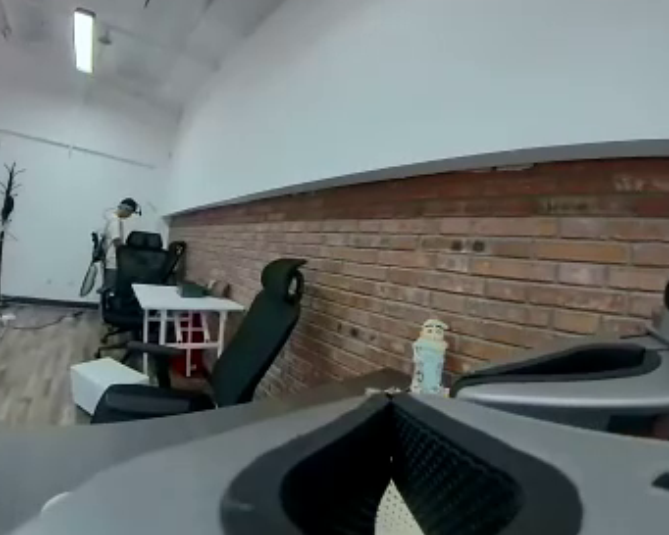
(1) What is the distance between the camera and pixel (401, 420)?
Solution: 0.10 m.
(2) How far is pixel (360, 334) from where the picture was taken?
Solution: 1.13 m.
(3) Checking: how far is pixel (205, 373) from my camera right now?
Solution: 2.40 m.
(4) What distance is pixel (395, 116) from the camera at?
Solution: 0.90 m.
(5) In terms of distance from the camera, does pixel (589, 169) exceed pixel (650, 296)? True or false?
Solution: True.
(6) How far off is pixel (234, 202) from whoever took this picture?
Solution: 2.03 m.
